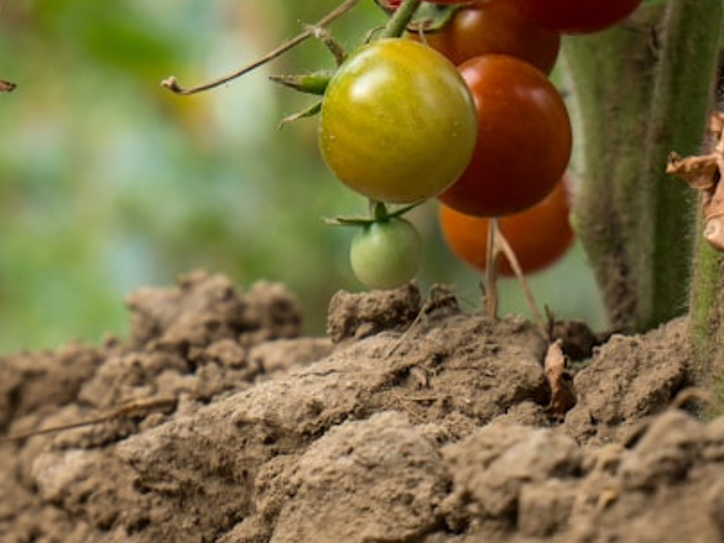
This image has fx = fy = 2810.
[request] How far from the camera would you say the red tomato near <511, 138> is? [centimetres]
[reply] approximately 70.3 cm
[request] Give me the range from the camera to the unripe green tomato near <396, 122>. [centimetres]
[reply] approximately 66.8 cm
[request] the depth at the surface at <405, 172>? [centimetres]
[reply] approximately 67.0 cm
[request] camera to the surface at <450, 359> distance pls
[centimetres]
[reply] approximately 72.9 cm
[request] Distance of the unripe green tomato near <396, 122> relative to the red tomato near <511, 138>? [centimetres]
[reply] approximately 4.7 cm
[request] Quick one: depth of the surface at <420, 142>? [centimetres]
[reply] approximately 66.7 cm
[request] What's the as-the-crow-flies distance from the surface at <420, 142> to the surface at <450, 359>? [centimetres]
[reply] approximately 8.7 cm
